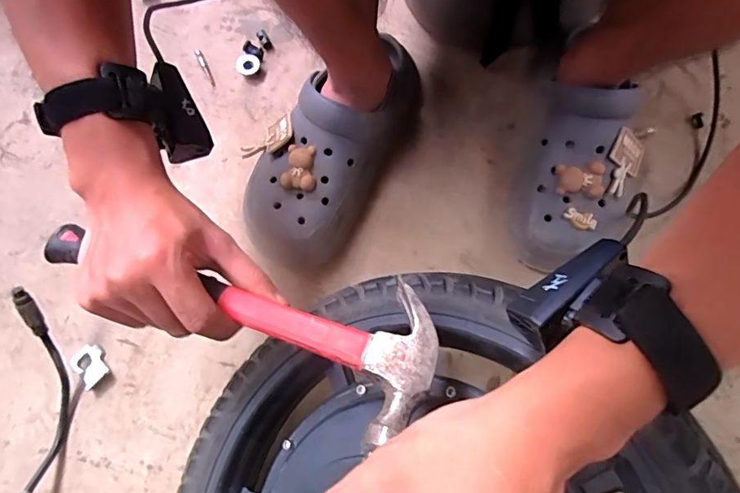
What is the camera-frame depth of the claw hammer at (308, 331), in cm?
30.9
